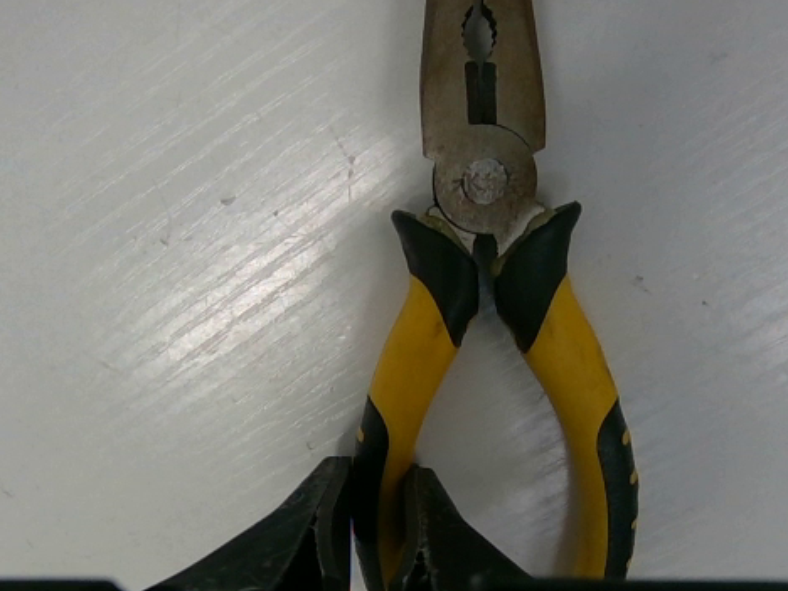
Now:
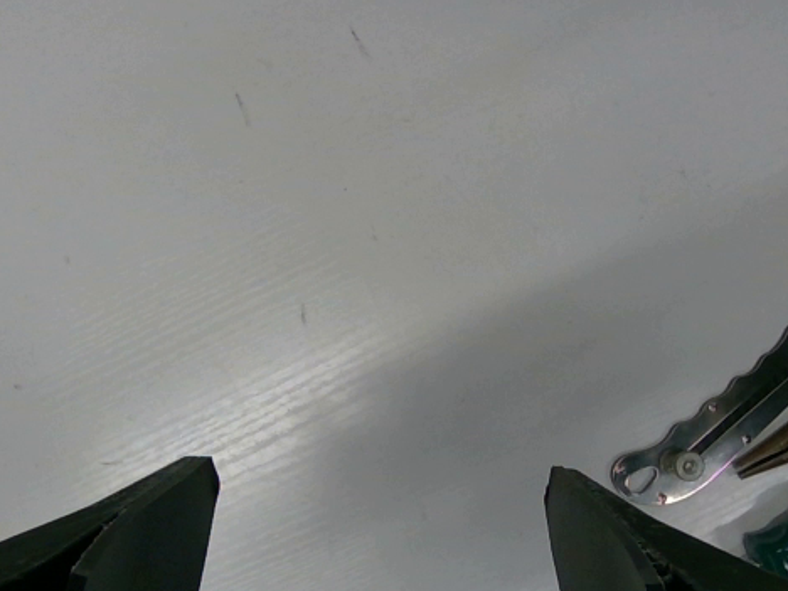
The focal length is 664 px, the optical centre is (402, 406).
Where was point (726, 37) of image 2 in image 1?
out of view
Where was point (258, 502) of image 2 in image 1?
out of view
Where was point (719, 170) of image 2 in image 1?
[726, 265]
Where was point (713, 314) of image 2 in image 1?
[703, 565]
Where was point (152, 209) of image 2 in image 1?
out of view
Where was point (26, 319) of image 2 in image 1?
out of view
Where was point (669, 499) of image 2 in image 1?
out of view
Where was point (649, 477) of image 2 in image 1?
out of view
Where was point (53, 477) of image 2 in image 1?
out of view
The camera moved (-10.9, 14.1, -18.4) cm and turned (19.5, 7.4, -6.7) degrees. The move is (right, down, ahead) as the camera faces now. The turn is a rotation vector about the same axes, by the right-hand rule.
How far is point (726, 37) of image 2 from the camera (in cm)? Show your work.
In image 1: out of view, so can't triangulate
Estimated depth ≈ 32.1 cm
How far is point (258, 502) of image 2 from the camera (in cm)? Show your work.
In image 1: out of view, so can't triangulate
Estimated depth ≈ 31.8 cm
